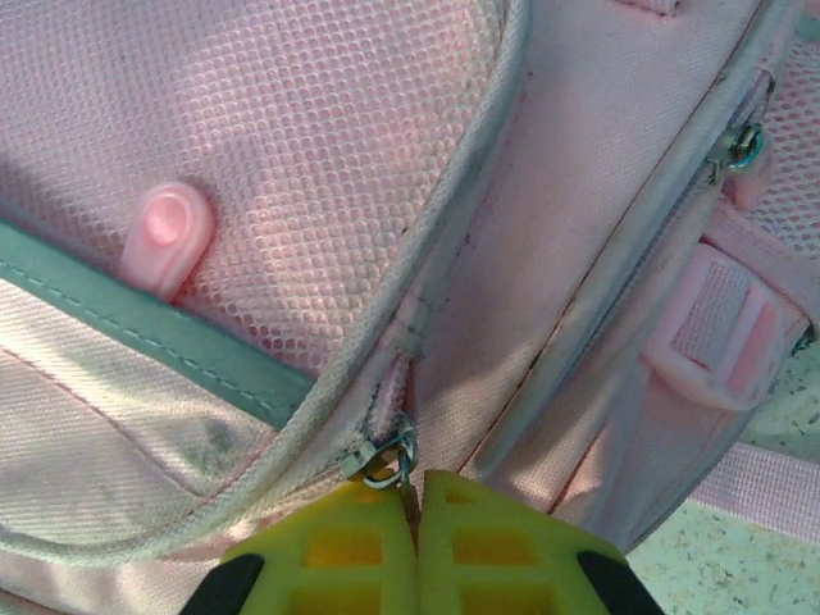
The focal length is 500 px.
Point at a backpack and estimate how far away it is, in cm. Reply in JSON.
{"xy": [326, 242], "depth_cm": 8.8}
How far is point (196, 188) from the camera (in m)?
0.092
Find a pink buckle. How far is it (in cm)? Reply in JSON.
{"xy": [715, 345], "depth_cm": 12.1}
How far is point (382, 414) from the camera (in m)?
0.084
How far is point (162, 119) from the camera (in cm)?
9.6
